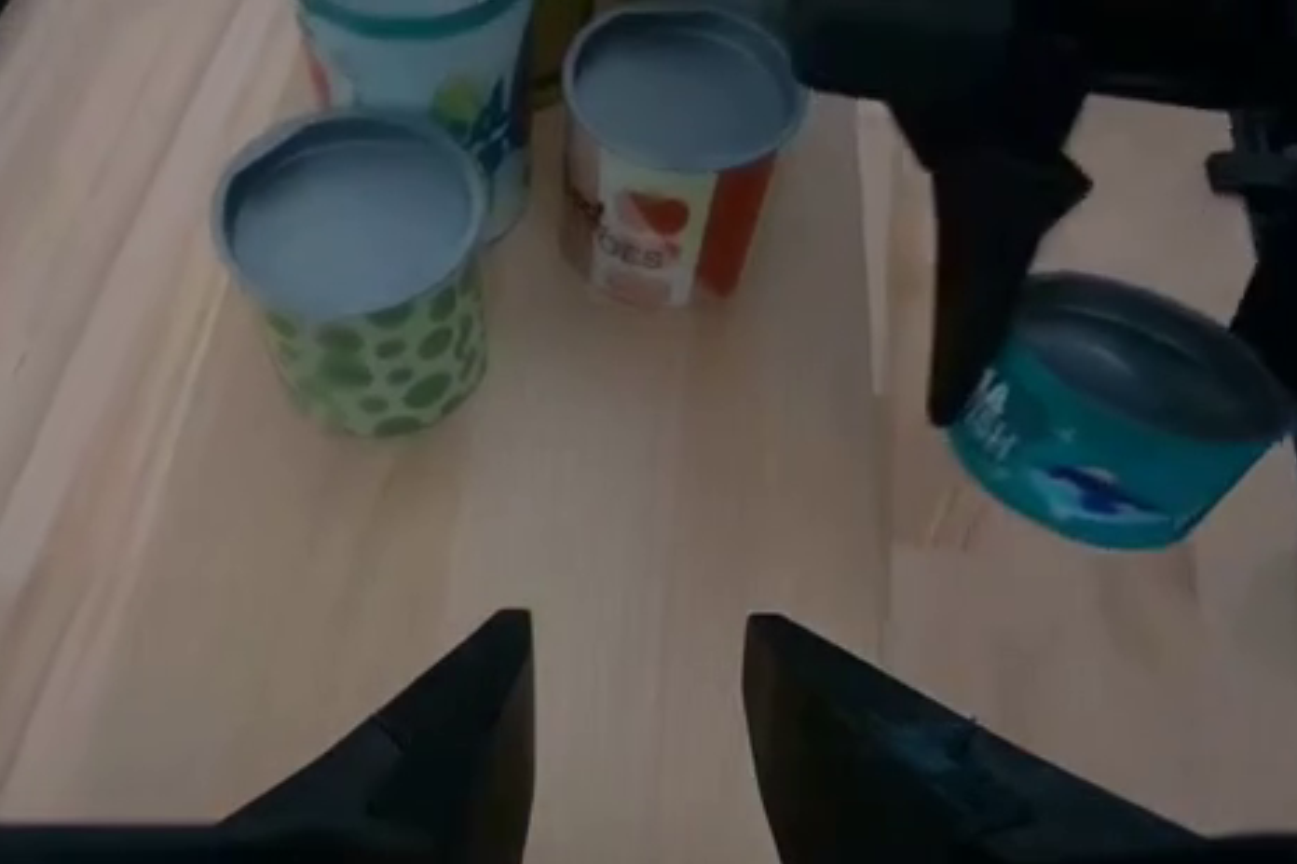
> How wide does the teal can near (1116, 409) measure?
2.3 inches
